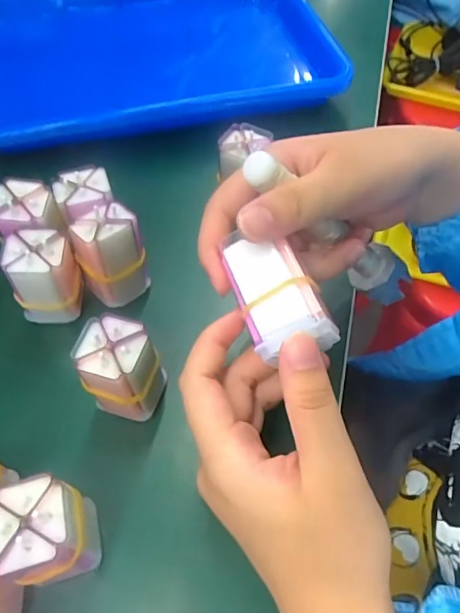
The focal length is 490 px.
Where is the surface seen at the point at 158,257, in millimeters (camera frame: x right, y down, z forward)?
(-66, -46, 454)

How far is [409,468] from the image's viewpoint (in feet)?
1.004

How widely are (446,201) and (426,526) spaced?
178 millimetres

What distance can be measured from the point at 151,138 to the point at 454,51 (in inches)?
28.95

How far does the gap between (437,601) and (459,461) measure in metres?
0.062

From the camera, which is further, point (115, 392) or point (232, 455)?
point (115, 392)

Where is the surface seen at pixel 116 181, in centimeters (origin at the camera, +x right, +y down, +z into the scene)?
(-10.0, -11.1, 43.2)

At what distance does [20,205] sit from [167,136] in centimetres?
17.1

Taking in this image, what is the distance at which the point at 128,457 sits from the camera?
11.13 inches

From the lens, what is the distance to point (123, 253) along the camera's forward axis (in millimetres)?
292

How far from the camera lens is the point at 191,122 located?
415 millimetres

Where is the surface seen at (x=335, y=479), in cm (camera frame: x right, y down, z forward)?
(4.0, 6.6, 18.6)

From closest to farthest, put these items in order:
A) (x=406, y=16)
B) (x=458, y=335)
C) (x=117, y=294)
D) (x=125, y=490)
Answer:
(x=458, y=335) < (x=125, y=490) < (x=117, y=294) < (x=406, y=16)

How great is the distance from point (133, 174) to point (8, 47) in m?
0.208

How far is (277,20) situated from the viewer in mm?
507

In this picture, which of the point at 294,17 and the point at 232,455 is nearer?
the point at 232,455

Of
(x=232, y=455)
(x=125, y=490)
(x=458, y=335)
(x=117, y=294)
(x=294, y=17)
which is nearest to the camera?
(x=232, y=455)

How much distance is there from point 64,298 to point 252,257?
13.6 cm

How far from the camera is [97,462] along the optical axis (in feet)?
0.934

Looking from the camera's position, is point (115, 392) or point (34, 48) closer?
point (115, 392)

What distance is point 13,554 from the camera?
0.650 feet

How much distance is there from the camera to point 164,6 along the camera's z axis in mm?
515

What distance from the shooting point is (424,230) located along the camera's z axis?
11.27 inches
